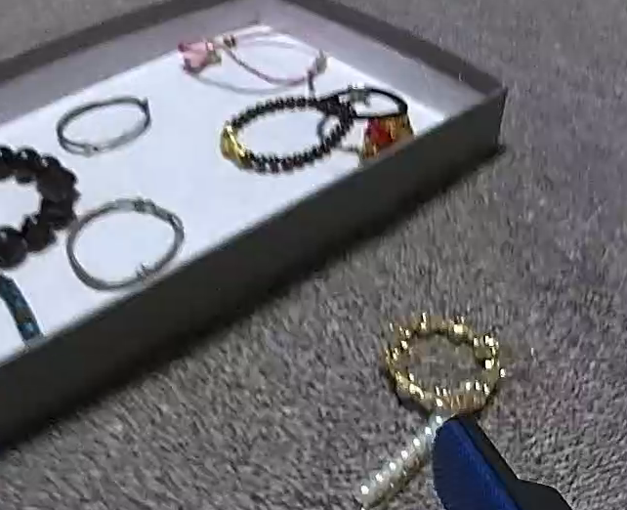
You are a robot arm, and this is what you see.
Between the grey tray at pixel [171, 304] and point [226, 121], the more distant from the lens is point [226, 121].
Point [252, 277] lies at roughly twenty centimetres from the camera.
Comparing point [45, 62] with point [413, 410], the nearer to the camera is point [413, 410].
When point [588, 49] and point [417, 81] are compared by distance to the camera, the closer is point [417, 81].
Seen from the camera, point [468, 159] lies at a depth of twenty-seven centimetres.
